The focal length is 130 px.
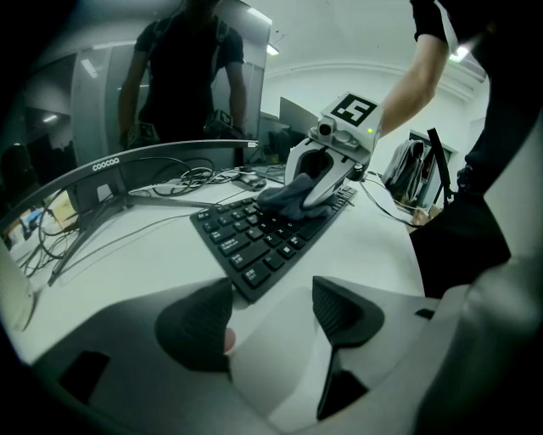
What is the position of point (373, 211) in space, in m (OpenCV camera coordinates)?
(0.260, -0.012, 0.279)

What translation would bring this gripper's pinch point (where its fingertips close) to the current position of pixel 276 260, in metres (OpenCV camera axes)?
(-0.005, -0.012, 0.007)

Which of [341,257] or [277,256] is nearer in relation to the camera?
[277,256]

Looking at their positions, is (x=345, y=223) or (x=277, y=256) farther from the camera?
(x=345, y=223)

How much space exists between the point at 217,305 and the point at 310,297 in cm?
7.8

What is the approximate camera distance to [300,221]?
0.582ft

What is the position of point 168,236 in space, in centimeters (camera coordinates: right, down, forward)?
(-14.4, 2.8, 14.7)

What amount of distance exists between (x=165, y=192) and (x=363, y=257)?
1.424 ft

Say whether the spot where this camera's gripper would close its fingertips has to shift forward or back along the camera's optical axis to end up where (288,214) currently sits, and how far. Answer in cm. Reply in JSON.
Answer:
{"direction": "forward", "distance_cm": 5.6}

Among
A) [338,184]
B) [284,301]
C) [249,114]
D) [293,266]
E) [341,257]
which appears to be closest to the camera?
[284,301]

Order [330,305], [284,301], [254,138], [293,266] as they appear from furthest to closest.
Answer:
[254,138], [293,266], [284,301], [330,305]

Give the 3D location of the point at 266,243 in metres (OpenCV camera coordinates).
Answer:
(-0.006, 0.029, 0.135)

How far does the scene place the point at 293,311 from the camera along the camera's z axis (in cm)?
9.0

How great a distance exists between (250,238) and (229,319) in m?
0.080

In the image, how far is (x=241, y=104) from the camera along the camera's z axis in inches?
8.92

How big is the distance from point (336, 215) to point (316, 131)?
0.150 m

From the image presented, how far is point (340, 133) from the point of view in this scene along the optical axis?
0.159 meters

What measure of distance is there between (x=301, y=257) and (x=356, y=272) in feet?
0.230

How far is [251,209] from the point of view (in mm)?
179

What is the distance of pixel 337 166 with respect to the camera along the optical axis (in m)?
0.163

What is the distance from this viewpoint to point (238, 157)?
485 millimetres

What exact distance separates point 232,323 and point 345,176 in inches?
8.10

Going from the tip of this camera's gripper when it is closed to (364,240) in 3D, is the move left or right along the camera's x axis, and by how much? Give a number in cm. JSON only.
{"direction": "right", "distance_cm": 13.8}

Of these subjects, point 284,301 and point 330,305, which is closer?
point 330,305

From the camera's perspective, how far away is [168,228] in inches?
6.31

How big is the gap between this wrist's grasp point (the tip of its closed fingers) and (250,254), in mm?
34

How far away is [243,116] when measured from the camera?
0.800ft
